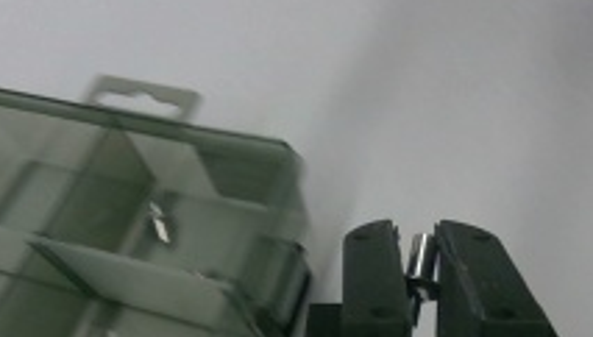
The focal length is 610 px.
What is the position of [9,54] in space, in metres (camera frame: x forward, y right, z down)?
(0.306, -0.132, -0.052)

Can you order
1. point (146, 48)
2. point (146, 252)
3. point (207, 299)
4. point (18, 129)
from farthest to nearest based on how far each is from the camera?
point (146, 48), point (18, 129), point (146, 252), point (207, 299)

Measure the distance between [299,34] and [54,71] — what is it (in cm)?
11.2

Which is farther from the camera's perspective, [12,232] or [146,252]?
[146,252]

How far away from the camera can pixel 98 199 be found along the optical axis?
0.209 m

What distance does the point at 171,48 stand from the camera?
289 millimetres

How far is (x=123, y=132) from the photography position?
0.215 metres

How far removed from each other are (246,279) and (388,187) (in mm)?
78

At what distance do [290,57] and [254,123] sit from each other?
0.039 meters

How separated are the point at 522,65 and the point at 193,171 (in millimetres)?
139

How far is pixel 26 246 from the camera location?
18.7 centimetres

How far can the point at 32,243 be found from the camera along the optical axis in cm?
18.4

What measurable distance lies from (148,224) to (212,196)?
0.084 ft

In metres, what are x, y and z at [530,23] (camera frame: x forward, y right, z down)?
(0.259, 0.102, -0.063)

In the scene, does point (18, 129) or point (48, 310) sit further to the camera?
point (18, 129)

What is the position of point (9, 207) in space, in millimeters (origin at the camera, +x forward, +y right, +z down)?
(248, -110, 16)

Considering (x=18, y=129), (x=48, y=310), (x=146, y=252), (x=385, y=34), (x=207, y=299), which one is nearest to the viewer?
(x=207, y=299)

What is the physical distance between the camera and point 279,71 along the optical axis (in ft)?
0.883

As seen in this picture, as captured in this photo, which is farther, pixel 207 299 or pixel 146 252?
pixel 146 252

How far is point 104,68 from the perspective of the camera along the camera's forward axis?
289 millimetres

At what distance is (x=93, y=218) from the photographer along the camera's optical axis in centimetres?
20.8

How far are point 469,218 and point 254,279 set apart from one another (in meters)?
0.084

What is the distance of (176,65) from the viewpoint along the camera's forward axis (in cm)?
28.2
